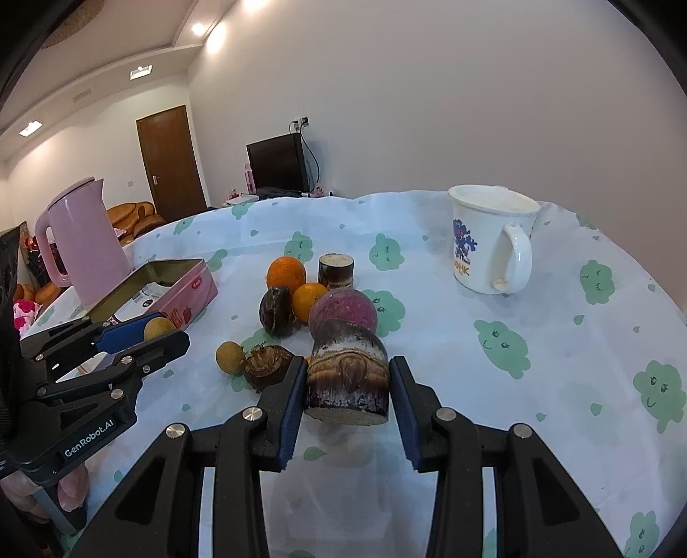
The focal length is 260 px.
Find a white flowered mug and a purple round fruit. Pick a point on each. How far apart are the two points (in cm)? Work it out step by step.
White flowered mug: pixel (492, 217), depth ≈ 19.8 cm
Purple round fruit: pixel (347, 304), depth ≈ 18.5 cm
Gap across the image ≈ 14.7 cm
Depth gap = 19.8 - 18.5 = 1.3 cm
Straight-line distance = √(gap across the image² + depth gap²) = √(14.7² + 1.3²) = 14.8 cm
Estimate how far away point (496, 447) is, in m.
0.062
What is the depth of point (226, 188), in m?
3.052
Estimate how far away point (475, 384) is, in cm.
16.5
